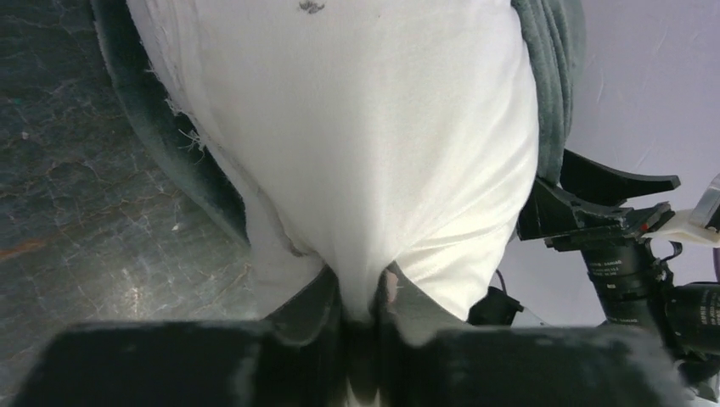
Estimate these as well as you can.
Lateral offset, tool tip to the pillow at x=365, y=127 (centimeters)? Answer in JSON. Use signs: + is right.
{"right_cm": 0.2}

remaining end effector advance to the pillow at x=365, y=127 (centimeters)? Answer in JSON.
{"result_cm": 2.9}

